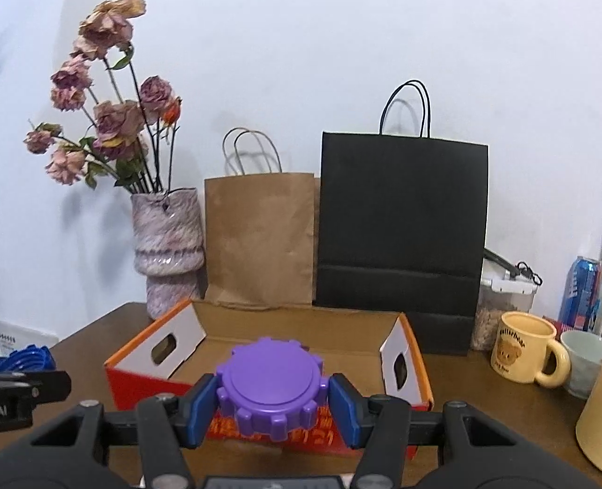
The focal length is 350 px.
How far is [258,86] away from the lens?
2.009 ft

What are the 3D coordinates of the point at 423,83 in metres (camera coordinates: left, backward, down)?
(-0.223, -0.557, -0.299)

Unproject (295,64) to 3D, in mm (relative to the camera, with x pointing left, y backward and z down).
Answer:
(5, -592, -340)

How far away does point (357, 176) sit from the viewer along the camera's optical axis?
1.660 ft

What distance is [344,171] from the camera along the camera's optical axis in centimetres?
50.8

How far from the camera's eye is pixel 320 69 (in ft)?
1.923

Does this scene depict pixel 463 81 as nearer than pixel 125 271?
Yes

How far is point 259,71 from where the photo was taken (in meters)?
0.606

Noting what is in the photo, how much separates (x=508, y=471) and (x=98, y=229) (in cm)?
87.0

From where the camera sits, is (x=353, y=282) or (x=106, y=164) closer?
(x=353, y=282)

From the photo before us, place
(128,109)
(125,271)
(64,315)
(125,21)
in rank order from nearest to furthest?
(125,21)
(128,109)
(125,271)
(64,315)

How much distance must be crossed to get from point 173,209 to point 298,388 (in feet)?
1.637

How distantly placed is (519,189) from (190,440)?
665 mm

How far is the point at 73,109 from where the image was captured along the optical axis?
531mm

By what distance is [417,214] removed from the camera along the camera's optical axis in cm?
49.2

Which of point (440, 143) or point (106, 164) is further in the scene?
point (106, 164)

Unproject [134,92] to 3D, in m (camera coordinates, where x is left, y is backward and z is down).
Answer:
(0.353, -0.654, -0.350)

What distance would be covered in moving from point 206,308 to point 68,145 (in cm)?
38.1

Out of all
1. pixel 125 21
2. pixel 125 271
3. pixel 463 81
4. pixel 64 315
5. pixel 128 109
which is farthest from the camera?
pixel 64 315

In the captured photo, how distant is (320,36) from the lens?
0.574m

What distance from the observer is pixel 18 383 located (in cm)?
10.2

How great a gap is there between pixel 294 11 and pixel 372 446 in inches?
28.08

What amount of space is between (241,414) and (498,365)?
0.463m
